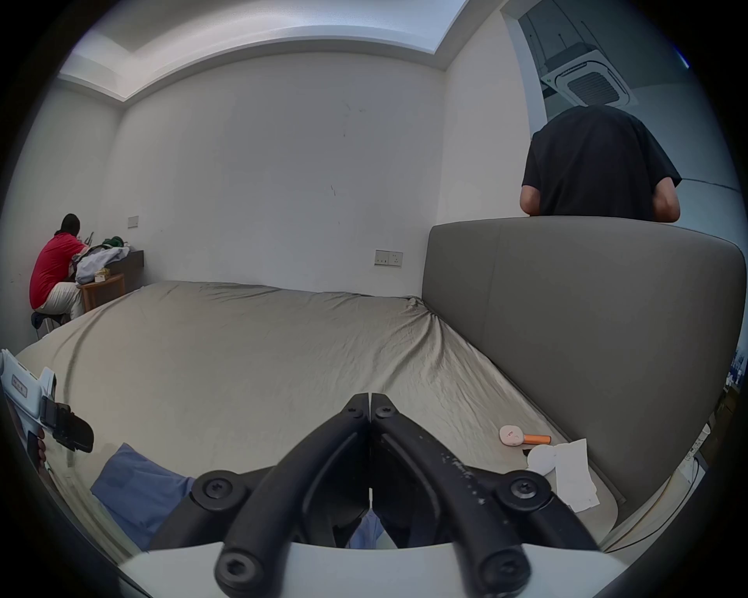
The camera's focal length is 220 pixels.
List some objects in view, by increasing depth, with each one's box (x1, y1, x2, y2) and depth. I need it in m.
1. white round object: [499, 425, 524, 446]; 0.355 m
2. orange handheld brush: [499, 425, 551, 446]; 0.355 m
3. white wall socket: [374, 250, 403, 267]; 1.404 m

